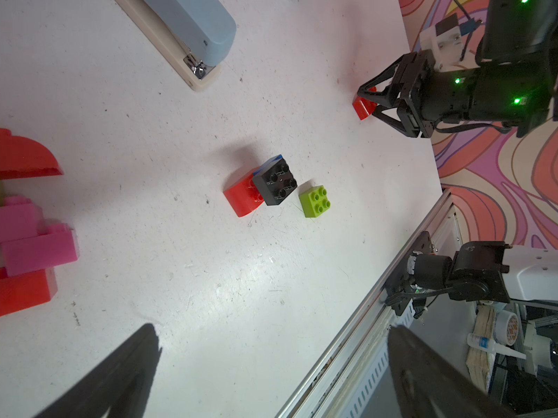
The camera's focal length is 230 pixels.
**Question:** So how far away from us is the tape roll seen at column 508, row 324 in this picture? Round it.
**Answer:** 0.73 m

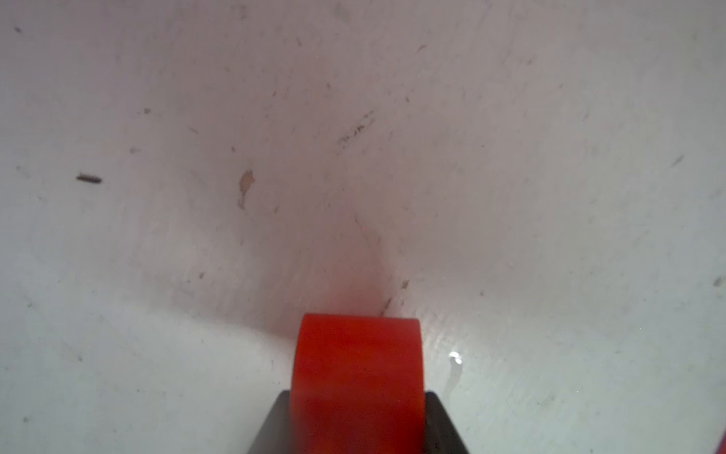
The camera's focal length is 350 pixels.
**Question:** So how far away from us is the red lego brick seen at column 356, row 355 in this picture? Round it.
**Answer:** 0.08 m

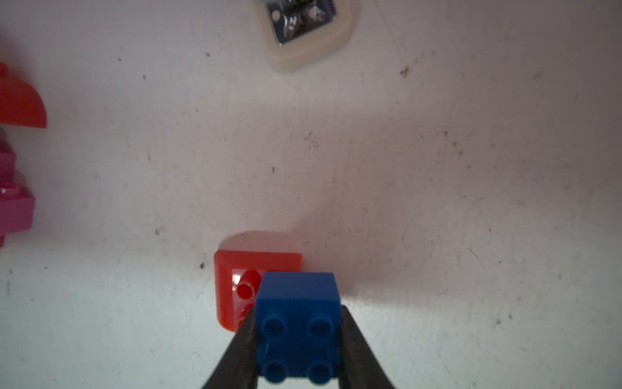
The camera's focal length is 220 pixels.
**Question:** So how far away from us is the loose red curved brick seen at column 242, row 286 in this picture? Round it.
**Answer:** 0.11 m

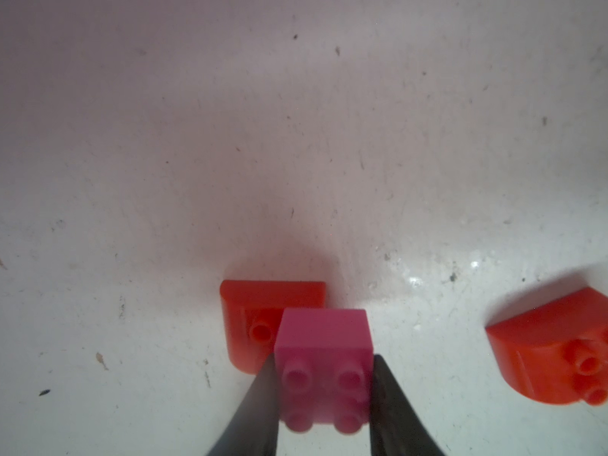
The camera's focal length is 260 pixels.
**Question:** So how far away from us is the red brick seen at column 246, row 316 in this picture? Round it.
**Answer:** 0.11 m

